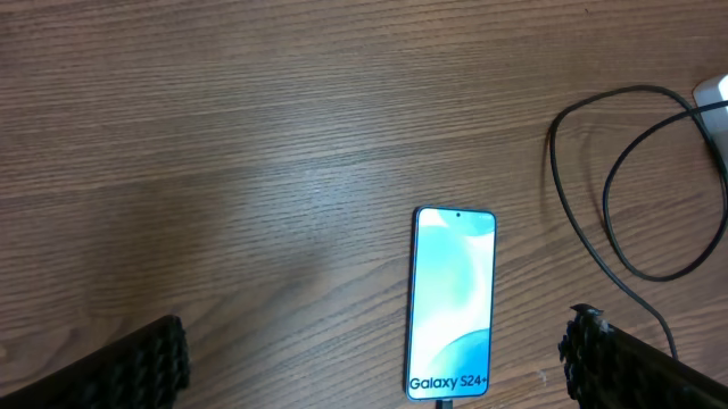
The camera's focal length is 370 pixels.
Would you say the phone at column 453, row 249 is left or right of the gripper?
right

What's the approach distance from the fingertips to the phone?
0.190 m

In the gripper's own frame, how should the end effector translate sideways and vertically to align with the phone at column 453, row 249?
right 0.074 m / down 0.097 m

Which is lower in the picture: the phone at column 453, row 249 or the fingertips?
the fingertips

